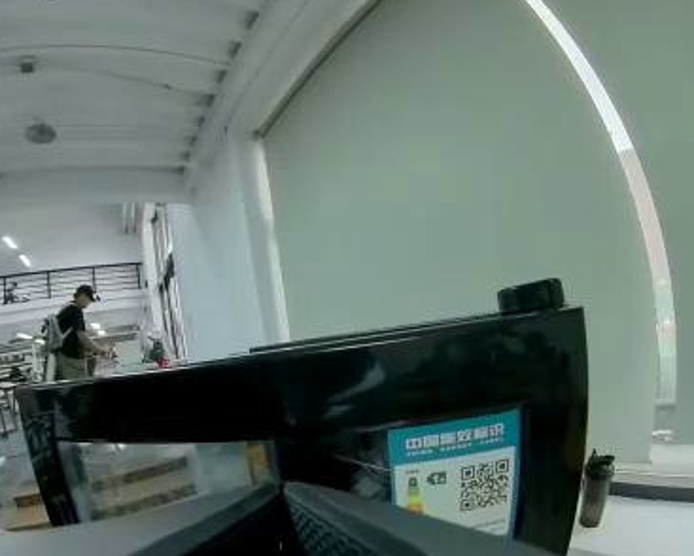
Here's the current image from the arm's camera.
Q1. Looking at this photo, what's the depth of point (430, 555)? Report lengths in m. Tell me briefly.
A1. In this image, the depth of point (430, 555) is roughly 0.05 m.

Q2. Tell me how far it is between point (288, 116) and point (142, 248). Report lengths in m. Tell me briefly.
A2. As the crow flies, point (288, 116) to point (142, 248) is 3.35 m.

Q3. Depth to point (288, 116), please. Report lengths in m. Tell me briefly.
A3. In this image, the depth of point (288, 116) is roughly 2.05 m.

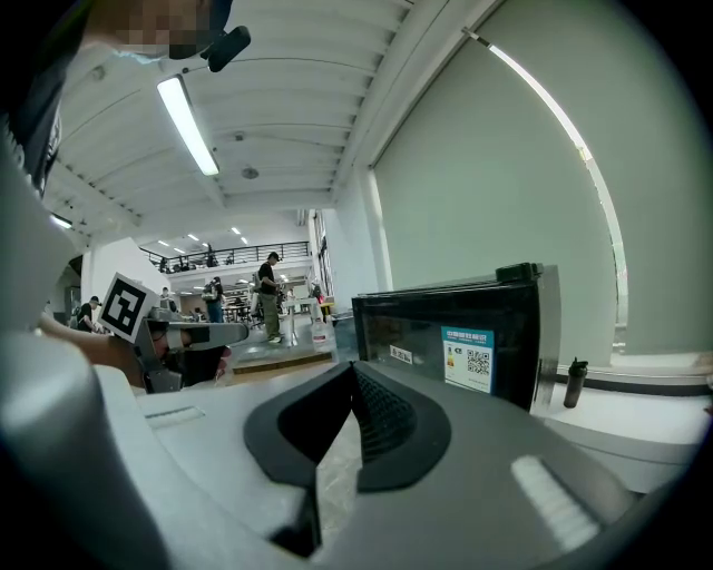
Q4. Looking at this photo, what's the depth of the fridge at (457, 345)? Report lengths in m. Tell me briefly.
A4. In this image, the depth of the fridge at (457, 345) is roughly 0.21 m.

Q5. Tell me how far it is between the fridge at (457, 345) and point (295, 346). Report lengths in m. Tell me briefly.
A5. As the crow flies, the fridge at (457, 345) to point (295, 346) is 3.08 m.

Q6. Depth to point (251, 264), please. Report lengths in m. Tell me briefly.
A6. In this image, the depth of point (251, 264) is roughly 4.37 m.

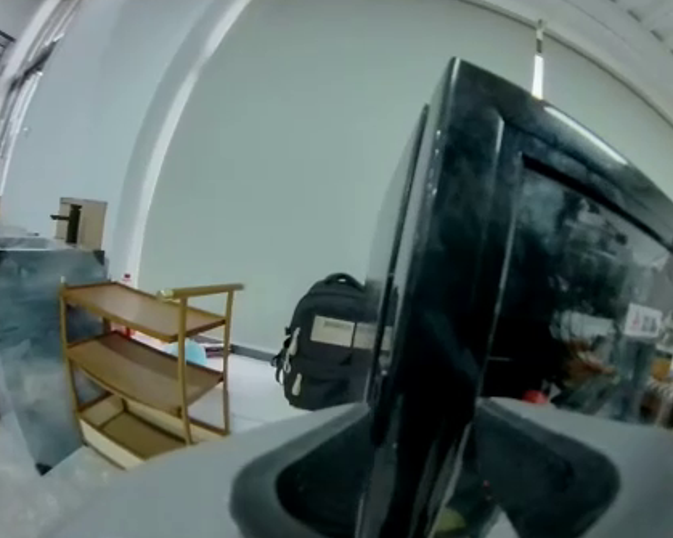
Q7. Looking at this photo, what's the depth of the fridge door at (455, 278)? Report lengths in m. Tell me briefly.
A7. In this image, the depth of the fridge door at (455, 278) is roughly 0.08 m.

Q8. Tell me how far it is between the fridge door at (455, 278) and point (305, 118). Report lengths in m. Tell me briefly.
A8. As the crow flies, the fridge door at (455, 278) to point (305, 118) is 1.31 m.

Q9. Depth to point (278, 413), please. Report lengths in m. Tell me briefly.
A9. In this image, the depth of point (278, 413) is roughly 0.92 m.

